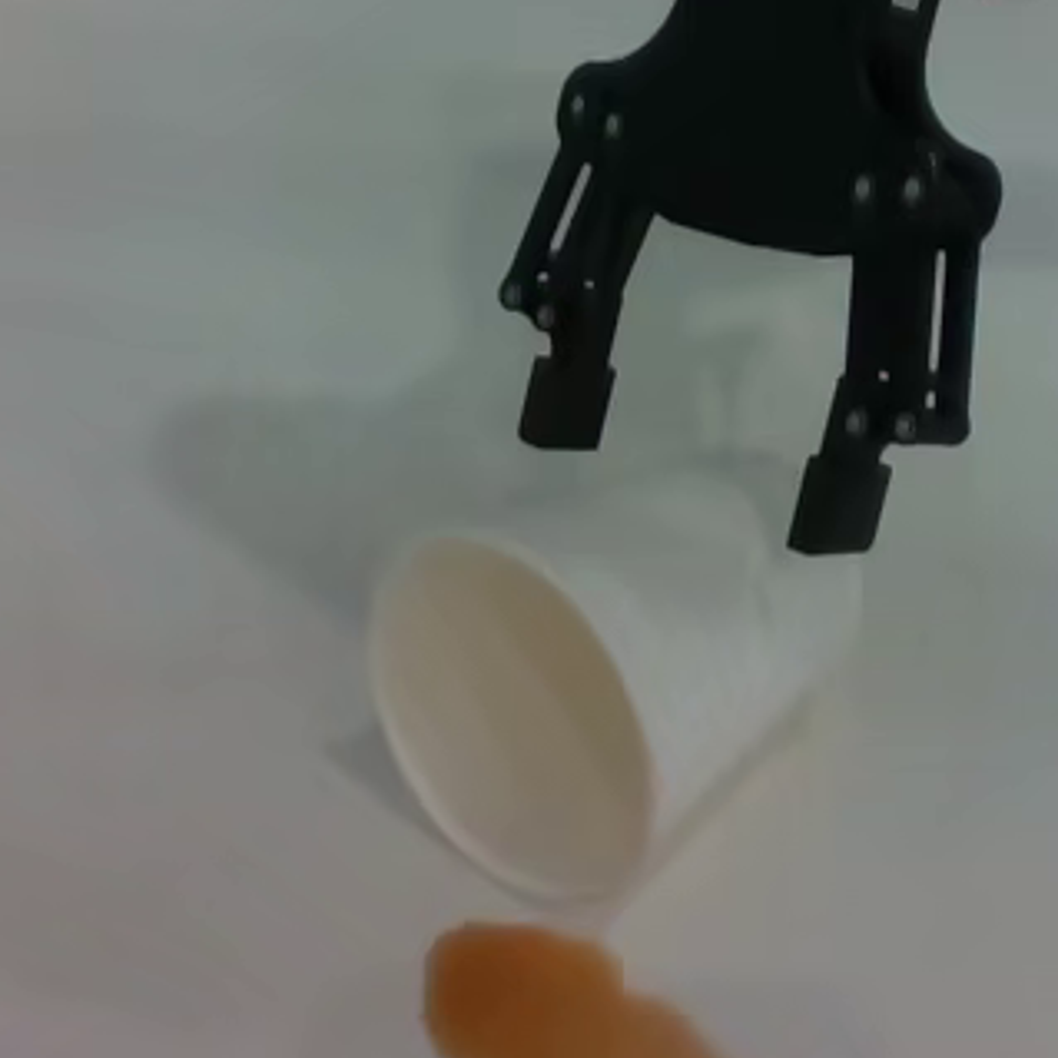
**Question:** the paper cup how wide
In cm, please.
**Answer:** 9.2 cm.

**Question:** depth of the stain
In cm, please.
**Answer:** 36.2 cm.

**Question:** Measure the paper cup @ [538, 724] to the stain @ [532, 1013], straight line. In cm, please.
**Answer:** 5.4 cm.

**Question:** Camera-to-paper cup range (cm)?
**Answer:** 39.1 cm.

